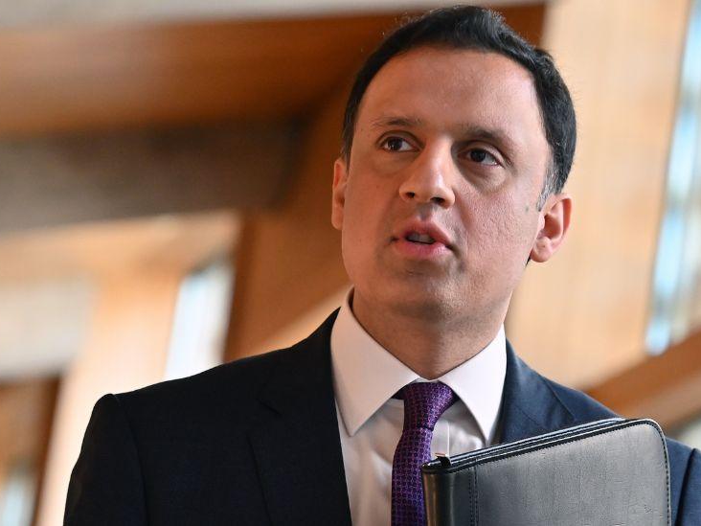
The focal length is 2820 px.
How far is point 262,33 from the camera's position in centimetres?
1079

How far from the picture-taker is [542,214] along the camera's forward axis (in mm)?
3964

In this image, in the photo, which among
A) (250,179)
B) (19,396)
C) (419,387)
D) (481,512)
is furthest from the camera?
(19,396)

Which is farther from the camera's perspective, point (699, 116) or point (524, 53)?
point (699, 116)

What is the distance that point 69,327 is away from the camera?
2251cm

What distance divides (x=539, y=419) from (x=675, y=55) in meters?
7.12

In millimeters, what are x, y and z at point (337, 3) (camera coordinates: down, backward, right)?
(-912, -9907, -45)

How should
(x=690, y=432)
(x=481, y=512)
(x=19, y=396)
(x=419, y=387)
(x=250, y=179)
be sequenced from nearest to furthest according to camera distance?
(x=481, y=512) → (x=419, y=387) → (x=690, y=432) → (x=250, y=179) → (x=19, y=396)

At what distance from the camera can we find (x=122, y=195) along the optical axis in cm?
1430

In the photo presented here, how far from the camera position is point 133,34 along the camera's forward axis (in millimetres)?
10031

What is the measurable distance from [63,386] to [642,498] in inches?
851

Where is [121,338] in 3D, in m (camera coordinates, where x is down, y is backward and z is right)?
(0.60, -22.36, -1.82)

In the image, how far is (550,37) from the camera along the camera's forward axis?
10259mm

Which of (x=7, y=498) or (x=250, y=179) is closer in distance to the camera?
(x=250, y=179)

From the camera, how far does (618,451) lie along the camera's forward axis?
322 centimetres

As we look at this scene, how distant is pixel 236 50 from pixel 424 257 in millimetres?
7636

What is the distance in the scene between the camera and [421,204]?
3.50m

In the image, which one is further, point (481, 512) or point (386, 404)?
point (386, 404)

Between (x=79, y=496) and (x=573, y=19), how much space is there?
7.26m

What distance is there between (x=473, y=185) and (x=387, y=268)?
172 millimetres

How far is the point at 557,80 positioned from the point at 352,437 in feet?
2.23

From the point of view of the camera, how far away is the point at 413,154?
3656 millimetres

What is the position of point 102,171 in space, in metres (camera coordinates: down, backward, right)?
(-0.46, -14.04, -1.23)
